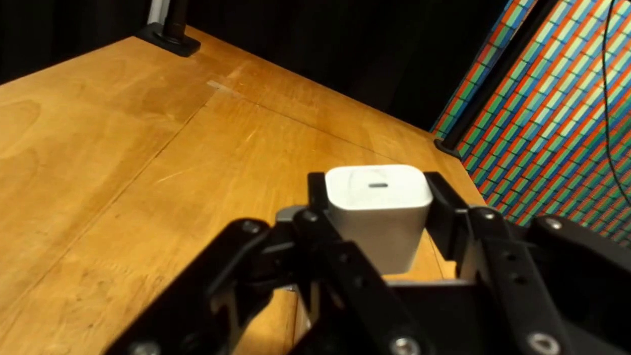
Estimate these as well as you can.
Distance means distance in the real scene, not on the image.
est. distance the spot at (523, 168) to the spot at (377, 286)	104.9 cm.
the spot at (377, 286) vs the spot at (75, 230) nearer	The spot at (377, 286).
Distance (the spot at (506, 305), the spot at (85, 160))	32.6 cm.
the spot at (506, 305)/the spot at (85, 160) farther from lens	The spot at (85, 160).
the spot at (207, 111) range from camera	46.6 cm.
the spot at (479, 44) z-depth	71.6 cm.
